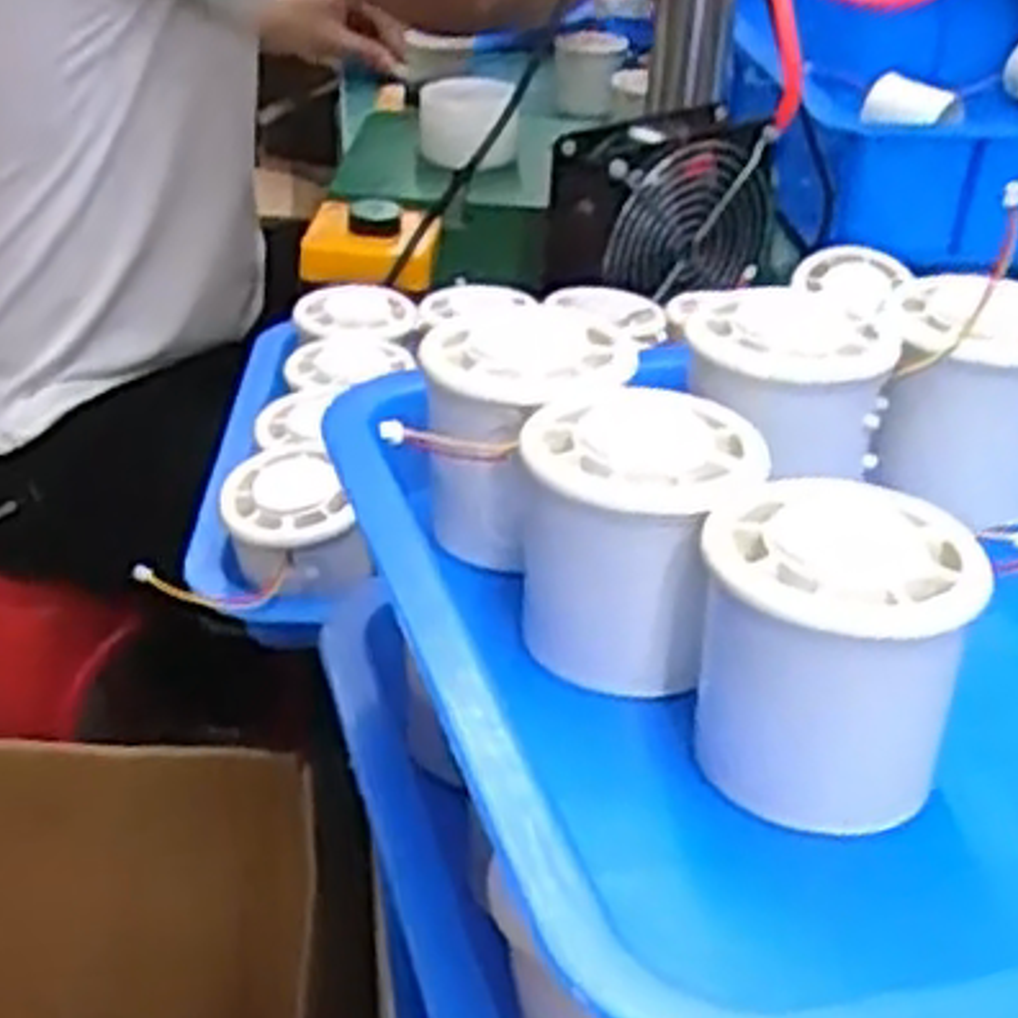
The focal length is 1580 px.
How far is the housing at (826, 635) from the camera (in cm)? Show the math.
Edge pixels: (844, 479), (844, 837)
Physical size ≈ 7.8 cm
Size in the image = 837 - 479 = 358 px
Depth = focal length × physical size / size in the image = 1580 × 7.8 / 358 = 34.4 cm
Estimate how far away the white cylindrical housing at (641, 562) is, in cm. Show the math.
Edge pixels: (643, 387), (643, 700)
Physical size ≈ 7.6 cm
Size in the image = 700 - 387 = 313 px
Depth = focal length × physical size / size in the image = 1580 × 7.6 / 313 = 38.4 cm
